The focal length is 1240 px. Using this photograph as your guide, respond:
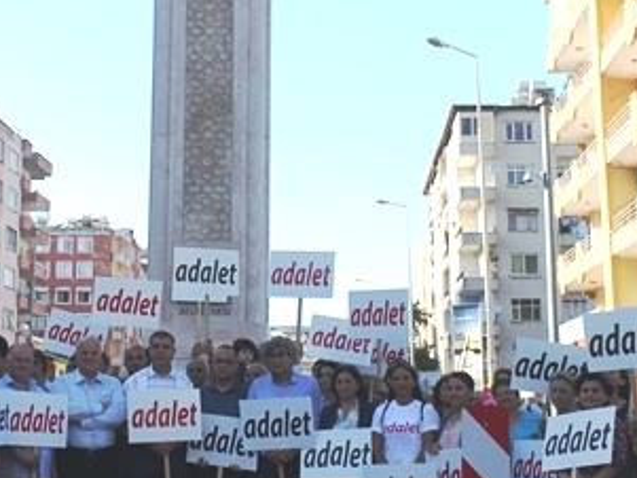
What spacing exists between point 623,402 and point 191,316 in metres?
7.59

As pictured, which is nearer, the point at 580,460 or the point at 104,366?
the point at 580,460

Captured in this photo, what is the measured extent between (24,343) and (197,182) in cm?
758

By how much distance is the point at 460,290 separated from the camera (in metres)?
75.1

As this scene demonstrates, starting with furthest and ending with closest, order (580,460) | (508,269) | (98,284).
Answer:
(508,269) > (98,284) > (580,460)

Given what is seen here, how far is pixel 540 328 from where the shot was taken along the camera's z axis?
70016 mm

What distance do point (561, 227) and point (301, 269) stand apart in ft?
167

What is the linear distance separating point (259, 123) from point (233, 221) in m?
1.47

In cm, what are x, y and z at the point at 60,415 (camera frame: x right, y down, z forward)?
(-202, 139, 962)

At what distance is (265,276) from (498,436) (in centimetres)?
1081

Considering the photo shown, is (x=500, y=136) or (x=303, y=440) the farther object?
(x=500, y=136)

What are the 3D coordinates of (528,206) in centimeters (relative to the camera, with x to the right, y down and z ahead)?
(1207, -192, 7335)

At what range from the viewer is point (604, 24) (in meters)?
39.6

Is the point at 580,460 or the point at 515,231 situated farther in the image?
the point at 515,231

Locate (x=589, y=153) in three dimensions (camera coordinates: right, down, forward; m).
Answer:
(8.77, -2.80, 41.31)

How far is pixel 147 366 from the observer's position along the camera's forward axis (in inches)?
456

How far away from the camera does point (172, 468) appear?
34.7 ft

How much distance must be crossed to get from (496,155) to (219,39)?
58180 mm

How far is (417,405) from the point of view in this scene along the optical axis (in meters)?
10.4

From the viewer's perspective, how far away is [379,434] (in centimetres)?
1038

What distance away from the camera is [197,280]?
13950mm

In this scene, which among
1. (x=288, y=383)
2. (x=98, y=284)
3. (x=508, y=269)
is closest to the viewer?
(x=288, y=383)

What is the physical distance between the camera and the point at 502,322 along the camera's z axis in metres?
71.0
